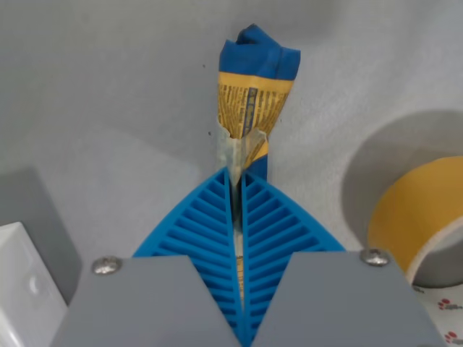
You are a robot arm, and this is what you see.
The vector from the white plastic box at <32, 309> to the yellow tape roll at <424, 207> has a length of 194 millimeters.
